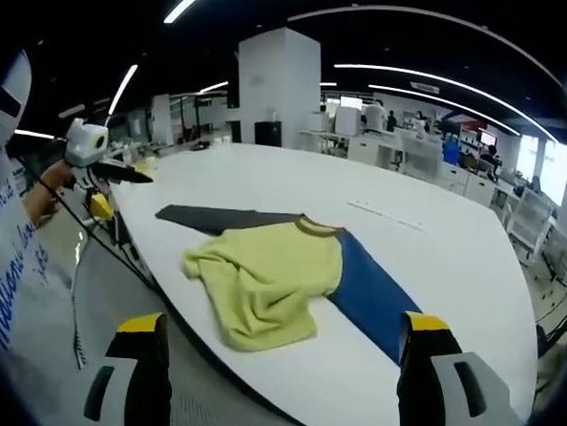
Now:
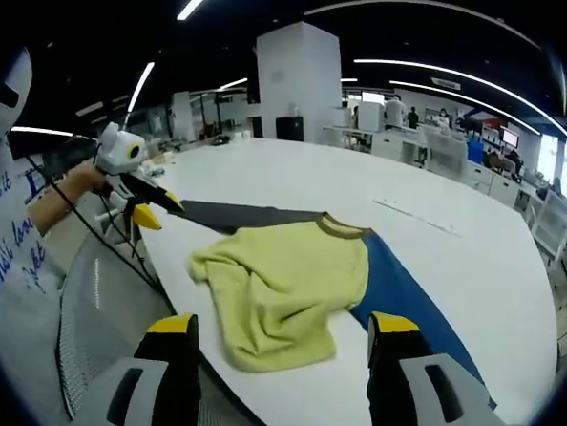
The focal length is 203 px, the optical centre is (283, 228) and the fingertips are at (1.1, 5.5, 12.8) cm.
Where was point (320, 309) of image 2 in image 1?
[300, 295]
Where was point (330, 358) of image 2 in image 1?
[313, 336]
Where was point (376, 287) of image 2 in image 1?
[349, 277]
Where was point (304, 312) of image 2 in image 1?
[287, 298]
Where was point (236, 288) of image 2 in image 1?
[227, 281]
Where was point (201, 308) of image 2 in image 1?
[196, 299]
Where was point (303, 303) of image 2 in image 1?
[285, 290]
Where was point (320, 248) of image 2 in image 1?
[298, 245]
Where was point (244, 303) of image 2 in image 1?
[236, 293]
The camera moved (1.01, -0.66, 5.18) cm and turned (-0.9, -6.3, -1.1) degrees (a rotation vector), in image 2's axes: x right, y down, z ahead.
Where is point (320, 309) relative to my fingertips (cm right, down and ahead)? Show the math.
In image 1: (300, 295)
Lens distortion: too large to triangulate
Estimated depth ≈ 24.2 cm
Right of the camera ≈ 4.7 cm
Down from the camera ≈ 10.4 cm
Offset = (right, down, depth) − fingertips = (4.7, 10.4, 24.2) − (1.1, 5.5, 12.8) = (3.6, 4.9, 11.4) cm
Between the fingers? no
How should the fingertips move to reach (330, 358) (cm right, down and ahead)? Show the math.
In image 1: (313, 336)
Lens distortion: too large to triangulate
Estimated depth ≈ 21.3 cm
Right of the camera ≈ 6.0 cm
Down from the camera ≈ 16.5 cm
Offset = (right, down, depth) − fingertips = (6.0, 16.5, 21.3) − (1.1, 5.5, 12.8) = (4.9, 11.0, 8.5) cm
Between the fingers? no
